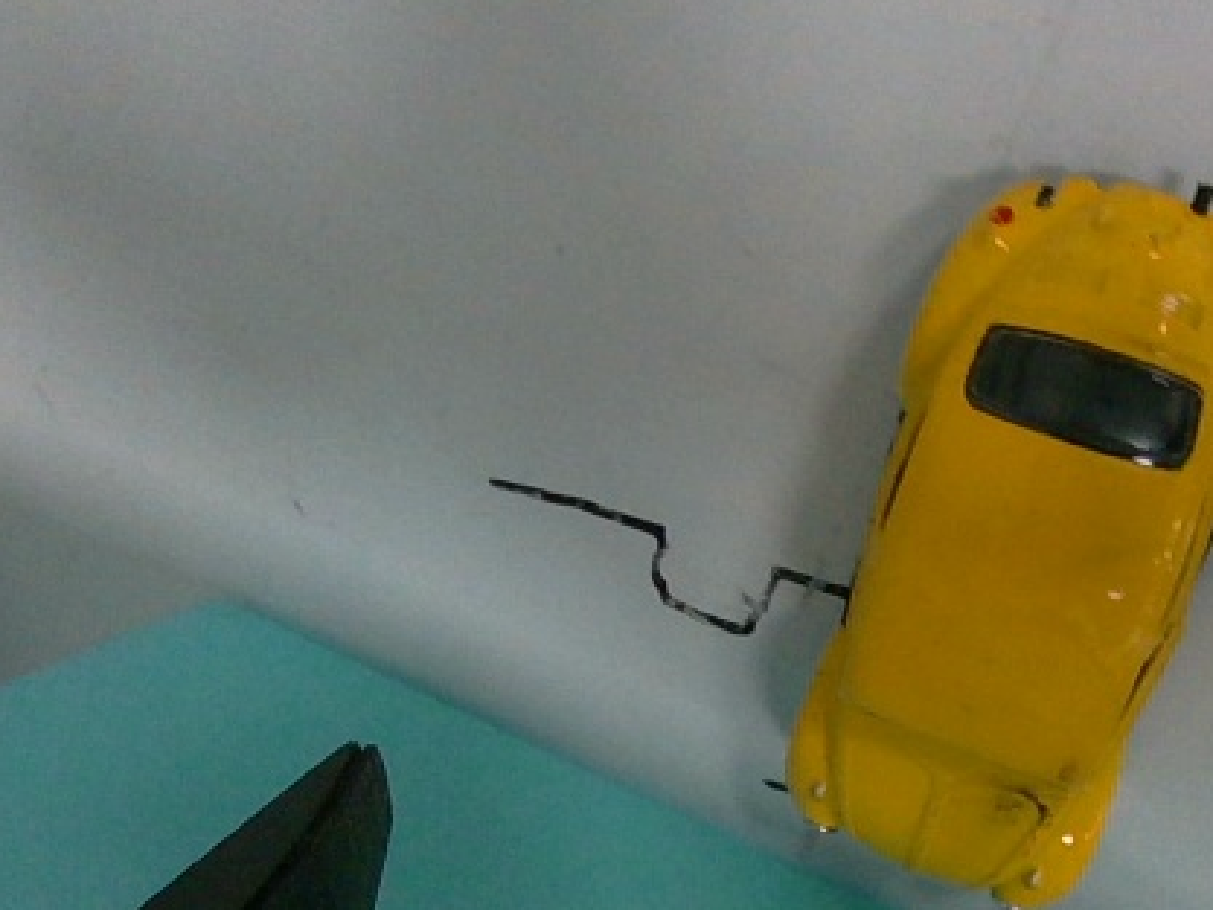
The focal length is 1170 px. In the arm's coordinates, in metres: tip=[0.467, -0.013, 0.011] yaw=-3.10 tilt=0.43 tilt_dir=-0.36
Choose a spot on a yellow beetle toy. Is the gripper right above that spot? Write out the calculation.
Yellow beetle toy: at (1054, 550)
Spot straight below the gripper: (942, 578)
Error right in the image ~ 0.012 m
Error up in the image ~ 0.004 m
Image right, in the arm's axes = (cos(yaw), sin(yaw)) = (cos(-3.10), sin(-3.10)) = (-0.999, -0.042)
Image up, in the arm's axes = (-sin(yaw), cos(yaw)) = (0.042, -0.999)
Move = error right * image right + error up * image up = 0.012 * (-0.999, -0.042) + 0.004 * (0.042, -0.999) = (-0.012, -0.005) m
New position = tip + move = (0.467, -0.013) + (-0.012, -0.005) = (0.455, -0.018) m
Length of the move = sqrt((-0.012)**2 + (-0.005)**2) = 0.013 m
Lined up (within 0.02 m)? 0.013 < 0.02, so yes
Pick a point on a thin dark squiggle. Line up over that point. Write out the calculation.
Thin dark squiggle: at (650, 556)
Spot straight below the gripper: (942, 578)
Error right in the image ~ -0.055 m
Error up in the image ~ -0.021 m
Image right, in the arm's axes = (cos(yaw), sin(yaw)) = (cos(-3.10), sin(-3.10)) = (-0.999, -0.042)
Image up, in the arm's axes = (-sin(yaw), cos(yaw)) = (0.042, -0.999)
Move = error right * image right + error up * image up = -0.055 * (-0.999, -0.042) + (-0.021) * (0.042, -0.999) = (0.054, 0.023) m
New position = tip + move = (0.467, -0.013) + (0.054, 0.023) = (0.521, 0.010) m
Length of the move = sqrt(0.054**2 + 0.023**2) = 0.059 m
Already lined up (within 0.02 m)? 0.059 >= 0.02, so no
